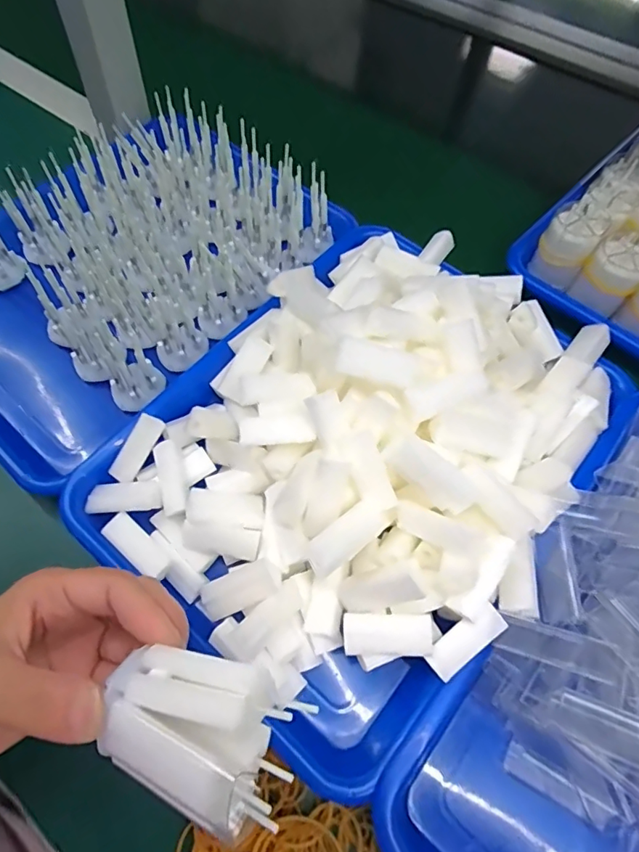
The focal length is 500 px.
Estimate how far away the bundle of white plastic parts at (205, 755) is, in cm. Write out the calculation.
Opposite edges: (223, 659), (224, 841)
Actual size ≈ 6.5 cm
Size in the image = sqrt((224 - 223)^2 + (841 - 659)^2) = 182 px
Depth = focal length * actual size / size in the image = 500 * 6.5 / 182 = 17.9 cm
